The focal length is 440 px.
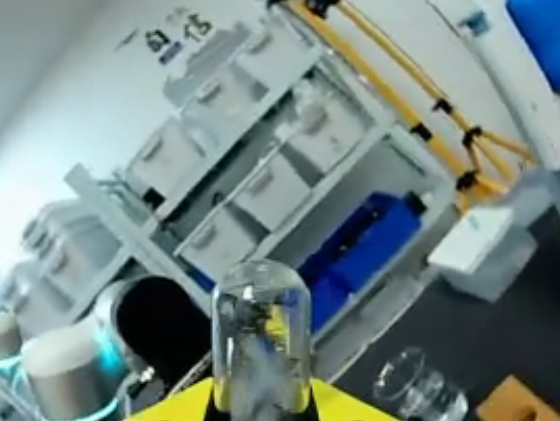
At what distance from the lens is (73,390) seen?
16.40 inches

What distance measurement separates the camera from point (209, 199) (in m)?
2.256

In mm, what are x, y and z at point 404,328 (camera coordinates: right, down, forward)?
(195, 181, 647)

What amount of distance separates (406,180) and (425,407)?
2072mm

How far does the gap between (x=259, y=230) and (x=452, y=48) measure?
61.31 inches

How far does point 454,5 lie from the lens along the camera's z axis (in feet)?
7.576

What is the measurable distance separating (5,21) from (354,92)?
1.844 m

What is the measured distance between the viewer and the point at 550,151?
0.805ft

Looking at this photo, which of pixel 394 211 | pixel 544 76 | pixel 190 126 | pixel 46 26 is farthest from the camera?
pixel 46 26

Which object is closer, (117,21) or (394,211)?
(394,211)

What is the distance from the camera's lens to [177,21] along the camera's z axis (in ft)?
7.664

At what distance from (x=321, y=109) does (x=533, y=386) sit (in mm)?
1517

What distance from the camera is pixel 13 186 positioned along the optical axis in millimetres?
2382

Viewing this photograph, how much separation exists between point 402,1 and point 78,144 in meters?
2.078

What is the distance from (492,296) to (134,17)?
2.496 m

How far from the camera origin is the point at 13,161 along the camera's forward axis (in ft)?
7.799

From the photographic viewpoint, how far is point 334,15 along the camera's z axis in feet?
7.444

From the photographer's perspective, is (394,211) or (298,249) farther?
(298,249)

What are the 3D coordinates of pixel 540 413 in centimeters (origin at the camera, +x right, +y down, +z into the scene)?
(15.5, 11.8, 20.5)

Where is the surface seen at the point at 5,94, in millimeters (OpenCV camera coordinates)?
(-1624, -702, 2184)

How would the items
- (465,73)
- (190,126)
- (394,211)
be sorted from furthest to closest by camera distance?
(465,73) > (190,126) > (394,211)

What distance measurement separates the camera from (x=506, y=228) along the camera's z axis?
0.490 meters

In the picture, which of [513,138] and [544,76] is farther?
[513,138]
